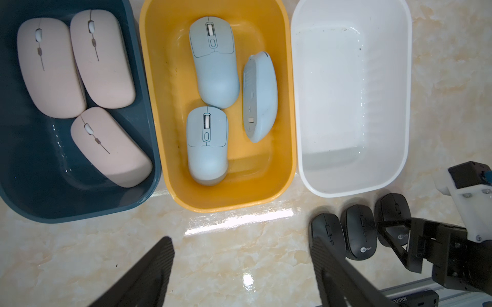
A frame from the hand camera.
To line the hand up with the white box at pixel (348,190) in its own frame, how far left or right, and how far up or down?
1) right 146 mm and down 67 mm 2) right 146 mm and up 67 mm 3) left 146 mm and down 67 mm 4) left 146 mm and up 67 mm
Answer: 1) right 146 mm and down 67 mm
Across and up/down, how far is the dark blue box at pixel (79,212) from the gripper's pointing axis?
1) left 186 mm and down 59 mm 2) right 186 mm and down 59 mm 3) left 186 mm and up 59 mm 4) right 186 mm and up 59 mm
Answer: 1) left 186 mm and down 59 mm
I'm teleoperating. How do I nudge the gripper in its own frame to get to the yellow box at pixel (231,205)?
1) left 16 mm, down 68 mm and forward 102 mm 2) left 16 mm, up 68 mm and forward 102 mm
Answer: 1) left 16 mm, down 68 mm and forward 102 mm
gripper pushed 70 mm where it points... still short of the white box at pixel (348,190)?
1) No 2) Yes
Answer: 2) Yes
